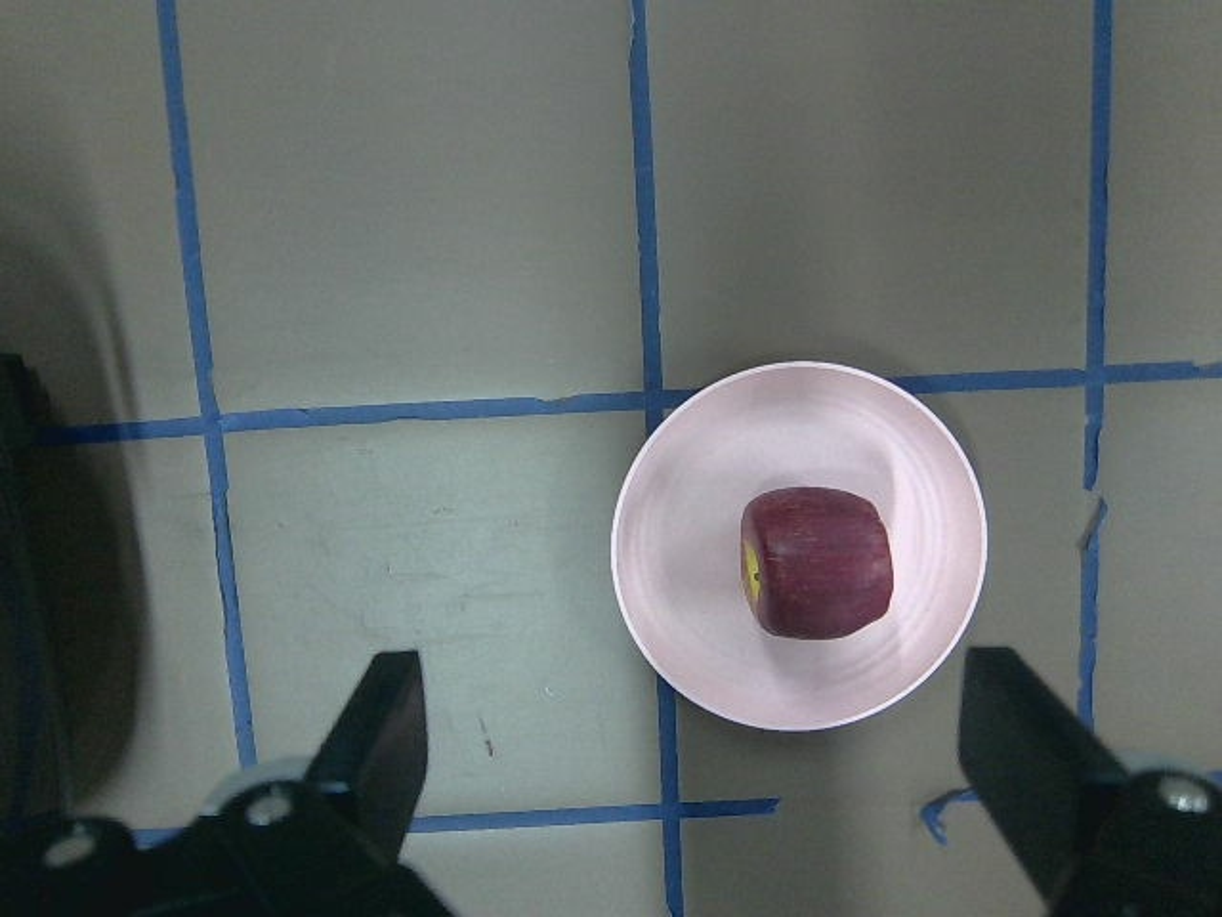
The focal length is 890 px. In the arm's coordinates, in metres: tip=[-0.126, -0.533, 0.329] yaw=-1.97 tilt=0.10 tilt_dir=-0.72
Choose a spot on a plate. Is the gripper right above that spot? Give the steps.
Plate: at (783, 425)
Spot straight below the gripper: (644, 467)
Gap right in the picture: about 0.075 m
Gap up in the picture: about 0.020 m
Picture right, in the arm's axes = (cos(yaw), sin(yaw)) = (cos(-1.97), sin(-1.97)) = (-0.389, -0.921)
Picture up, in the arm's axes = (-sin(yaw), cos(yaw)) = (0.921, -0.389)
Move = gap right * picture right + gap up * picture up = 0.075 * (-0.389, -0.921) + 0.020 * (0.921, -0.389) = (-0.011, -0.077) m
New position = tip + move = (-0.126, -0.533) + (-0.011, -0.077) = (-0.137, -0.610) m
Length of the move = sqrt((-0.011)^2 + (-0.077)^2) = 0.078 m
Lined up (within 0.02 m)? 0.078 >= 0.02, so no
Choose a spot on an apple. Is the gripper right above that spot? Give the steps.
Apple: at (816, 549)
Spot straight below the gripper: (644, 467)
Gap right in the picture: about 0.078 m
Gap up in the picture: about -0.032 m
Picture right, in the arm's axes = (cos(yaw), sin(yaw)) = (cos(-1.97), sin(-1.97)) = (-0.389, -0.921)
Picture up, in the arm's axes = (-sin(yaw), cos(yaw)) = (0.921, -0.389)
Move = gap right * picture right + gap up * picture up = 0.078 * (-0.389, -0.921) + (-0.032) * (0.921, -0.389) = (-0.060, -0.059) m
New position = tip + move = (-0.126, -0.533) + (-0.060, -0.059) = (-0.186, -0.592) m
Length of the move = sqrt((-0.060)^2 + (-0.059)^2) = 0.084 m
Lined up (within 0.02 m)? 0.084 >= 0.02, so no
